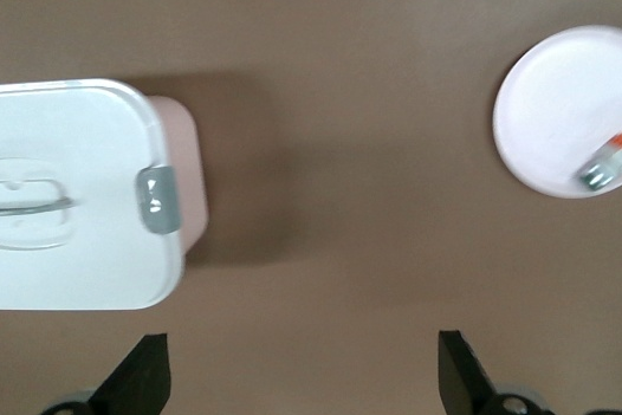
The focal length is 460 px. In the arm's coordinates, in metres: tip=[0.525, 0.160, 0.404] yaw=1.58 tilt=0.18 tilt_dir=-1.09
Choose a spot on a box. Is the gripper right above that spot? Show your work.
Box: pixel (59, 196)
Where the gripper would land: (375, 156)
Error right in the image ≈ -0.306 m
Error up in the image ≈ -0.017 m
Image right, in the arm's axes = (cos(yaw), sin(yaw)) = (cos(1.58), sin(1.58)) = (-0.009, 1.000)
Image up, in the arm's axes = (-sin(yaw), cos(yaw)) = (-1.000, -0.009)
Move = error right × image right + error up × image up = -0.306 × (-0.009, 1.000) + (-0.017) × (-1.000, -0.009) = (0.020, -0.306) m
Target = tip + move = (0.525, 0.160) + (0.020, -0.306) = (0.545, -0.146) m
Length of the move = √(0.020² + (-0.306)²) = 0.307 m
Lined up (within 0.02 m)? 0.307 ≥ 0.02, so no
